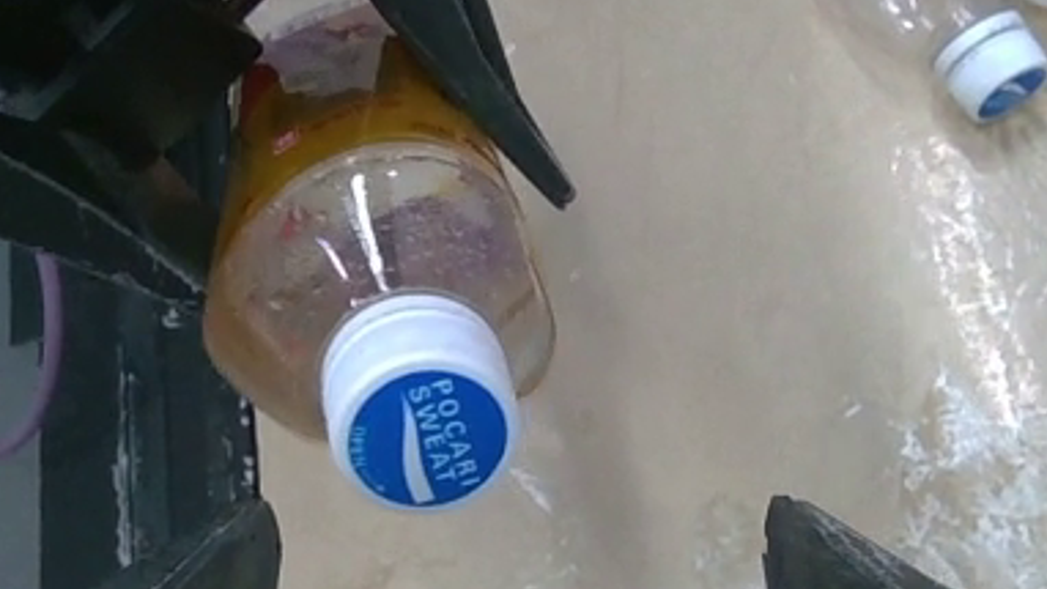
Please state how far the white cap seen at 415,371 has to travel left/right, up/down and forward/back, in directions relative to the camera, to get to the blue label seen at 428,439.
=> right 0.002m, down 0.010m and forward 0.005m
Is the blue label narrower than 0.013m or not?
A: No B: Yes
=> A
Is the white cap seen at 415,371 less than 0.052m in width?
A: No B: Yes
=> B
